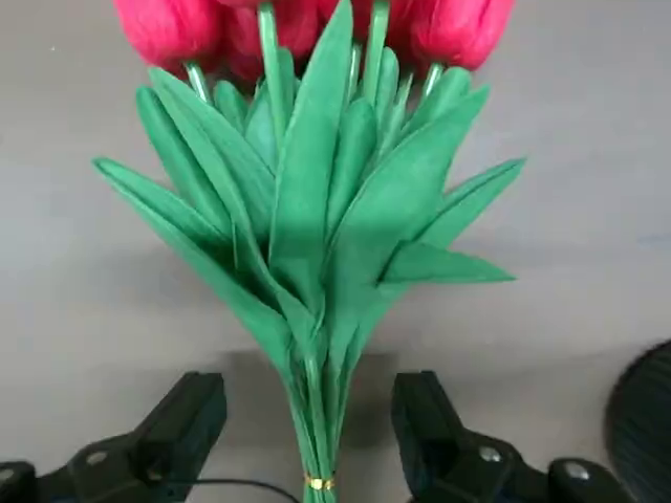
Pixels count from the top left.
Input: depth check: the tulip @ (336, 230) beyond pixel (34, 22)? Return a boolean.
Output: False
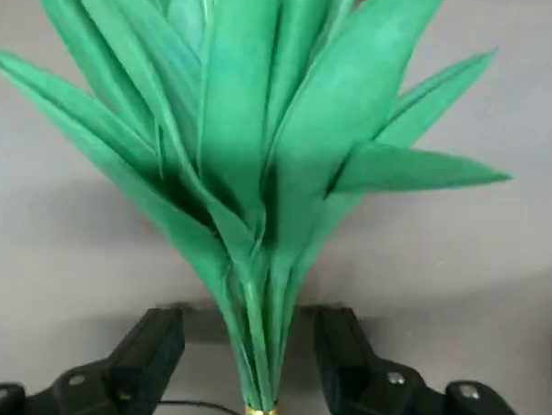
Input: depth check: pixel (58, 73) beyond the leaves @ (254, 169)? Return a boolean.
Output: True
